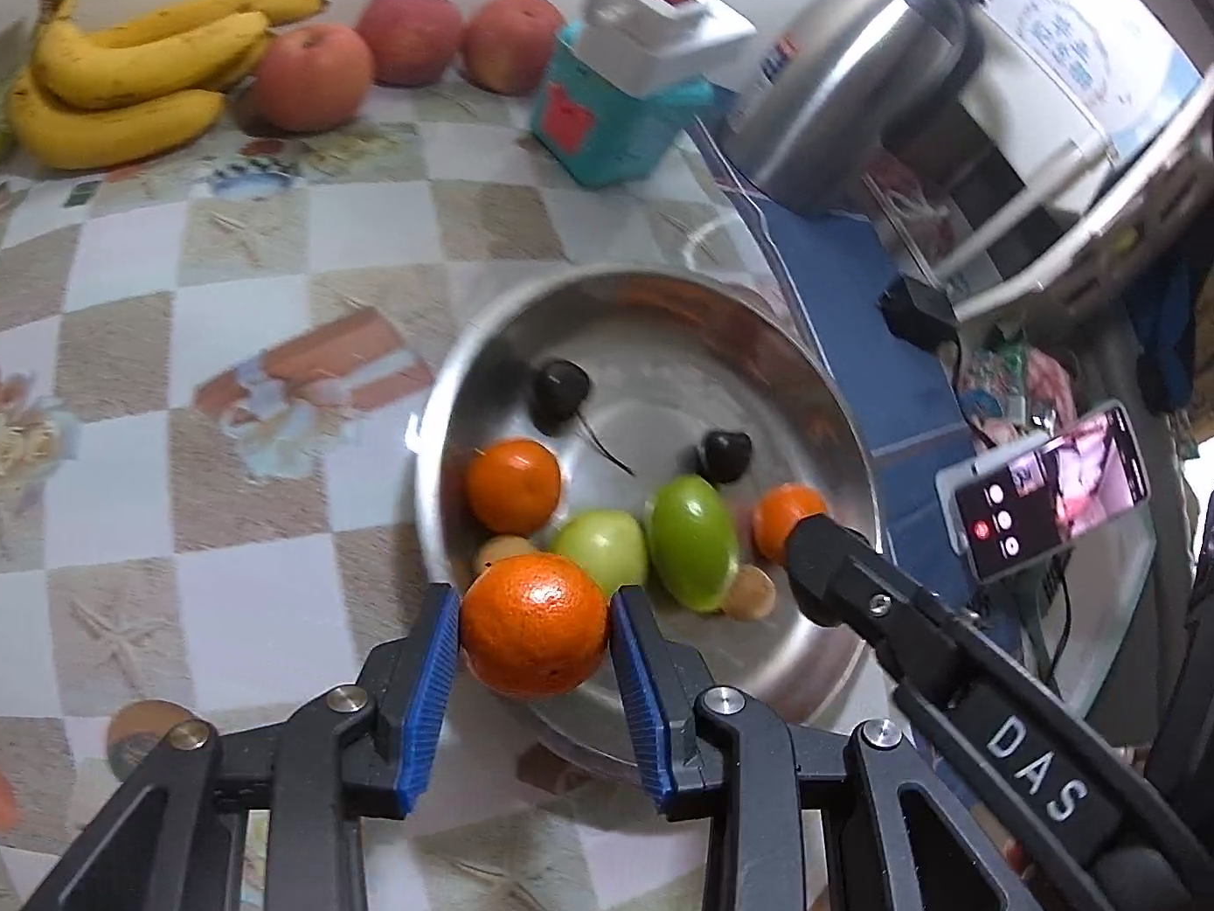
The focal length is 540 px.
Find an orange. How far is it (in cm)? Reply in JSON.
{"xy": [536, 612], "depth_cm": 10.6}
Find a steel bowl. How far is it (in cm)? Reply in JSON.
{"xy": [682, 356], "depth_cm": 26.4}
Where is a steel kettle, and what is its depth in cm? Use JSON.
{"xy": [870, 83], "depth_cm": 25.1}
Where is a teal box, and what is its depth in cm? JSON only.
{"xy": [604, 135], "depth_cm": 25.8}
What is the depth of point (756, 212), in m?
0.343
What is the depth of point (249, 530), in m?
0.183
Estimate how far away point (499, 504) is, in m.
0.188
